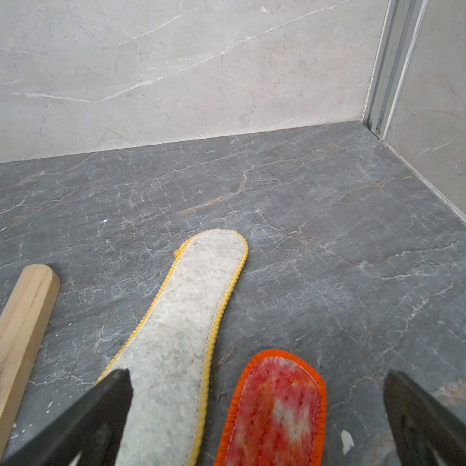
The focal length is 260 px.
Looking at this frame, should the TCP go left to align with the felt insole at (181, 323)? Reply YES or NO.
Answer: YES
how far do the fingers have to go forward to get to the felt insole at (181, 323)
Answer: 8.0cm.
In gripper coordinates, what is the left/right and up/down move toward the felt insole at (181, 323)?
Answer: Left 6.0cm / down 5.2cm.
